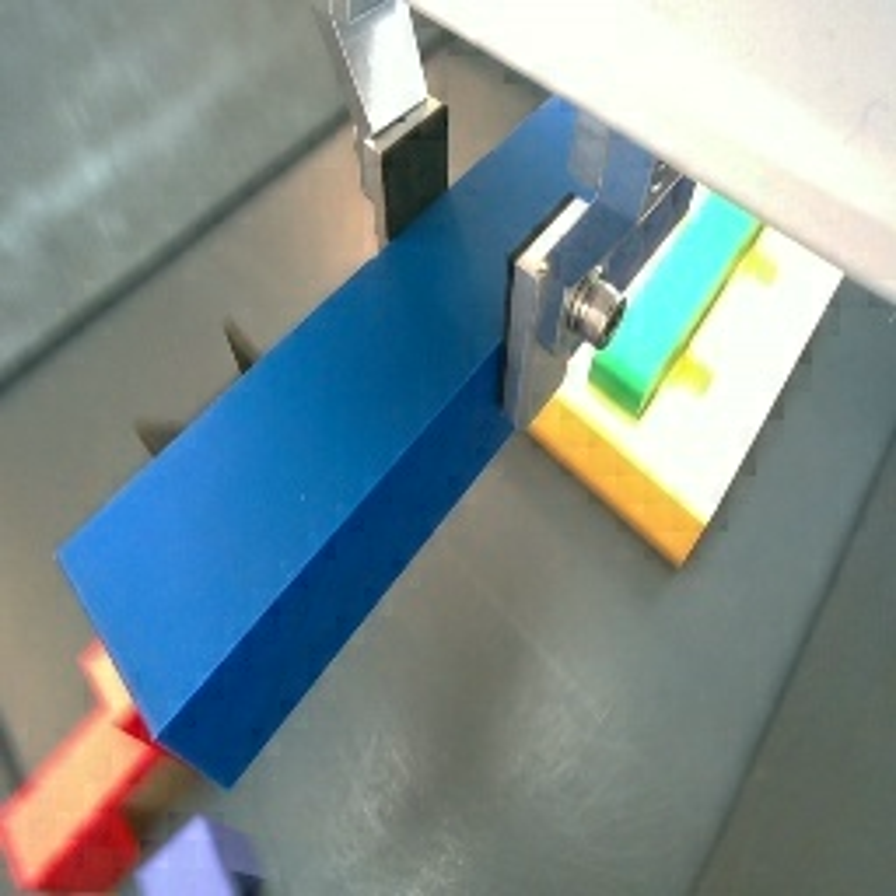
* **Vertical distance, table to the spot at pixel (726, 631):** 0 inches
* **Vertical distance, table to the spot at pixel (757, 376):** 2 inches
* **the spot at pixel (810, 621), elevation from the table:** 0 inches
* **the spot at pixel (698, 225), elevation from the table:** 3 inches
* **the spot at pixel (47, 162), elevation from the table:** 3 inches
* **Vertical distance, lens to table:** 13 inches
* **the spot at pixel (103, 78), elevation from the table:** 3 inches
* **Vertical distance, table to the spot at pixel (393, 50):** 11 inches
